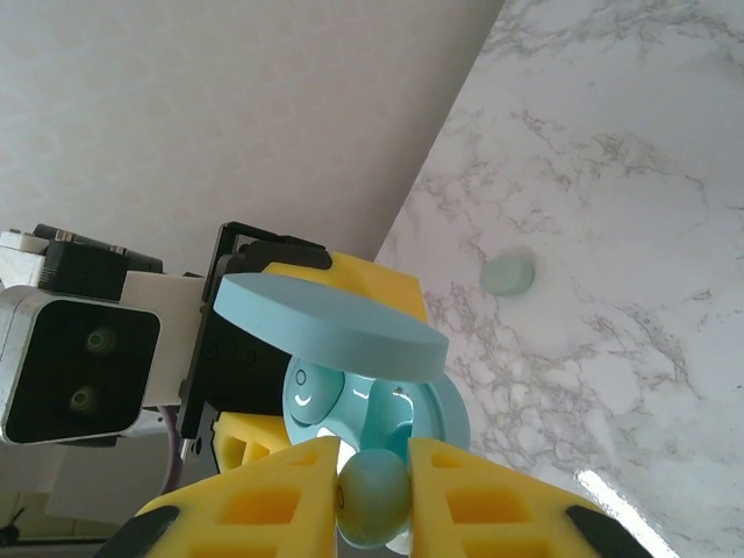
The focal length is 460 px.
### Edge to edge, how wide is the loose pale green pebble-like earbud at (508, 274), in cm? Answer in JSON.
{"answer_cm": 6.4}

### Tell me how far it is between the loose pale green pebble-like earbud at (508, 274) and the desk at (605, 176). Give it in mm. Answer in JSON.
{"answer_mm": 136}

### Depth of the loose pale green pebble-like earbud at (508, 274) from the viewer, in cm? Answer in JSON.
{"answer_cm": 50.2}

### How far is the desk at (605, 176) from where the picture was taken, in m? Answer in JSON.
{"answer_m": 0.451}

